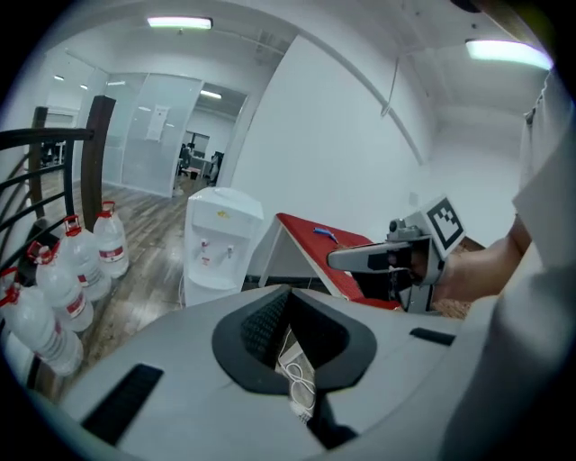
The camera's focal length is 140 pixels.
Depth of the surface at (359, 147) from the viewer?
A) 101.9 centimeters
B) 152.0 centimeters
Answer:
A) 101.9 centimeters
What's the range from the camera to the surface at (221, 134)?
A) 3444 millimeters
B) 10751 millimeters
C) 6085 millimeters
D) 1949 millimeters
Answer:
A) 3444 millimeters
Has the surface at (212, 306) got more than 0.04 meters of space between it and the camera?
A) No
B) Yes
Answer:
B) Yes
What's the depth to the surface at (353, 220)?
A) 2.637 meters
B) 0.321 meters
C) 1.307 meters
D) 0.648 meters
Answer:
C) 1.307 meters
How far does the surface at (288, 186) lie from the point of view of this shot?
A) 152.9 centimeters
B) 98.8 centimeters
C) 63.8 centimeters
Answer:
B) 98.8 centimeters
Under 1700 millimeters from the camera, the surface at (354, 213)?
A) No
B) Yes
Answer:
B) Yes
